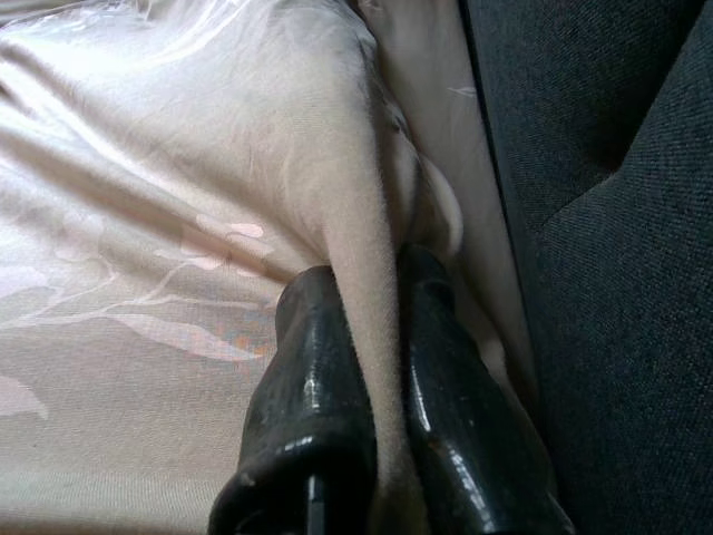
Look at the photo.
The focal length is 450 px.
Q: Distance from camera to the point at (271, 253) minus distance to the point at (265, 392): what is it? No need to be exact. Reply in plain English.
A: Depth difference is 5 cm.
Q: Camera distance of the point at (228, 291)? No need to be exact. Reply in plain English.
A: The camera is 11 cm from the point at (228, 291).
Q: From this vantage point, how far off is the point at (371, 249)? No need to be exact. Reply in plain English.
A: The depth is 7 cm.
Q: does the camera sit more than 6 cm from the point at (344, 177)
Write 1 for yes and 0 for no.
A: 1
Q: How far is the point at (388, 280) from me, looking through this camera? No need to be exact. Reply in plain English.
A: That's 7 cm.
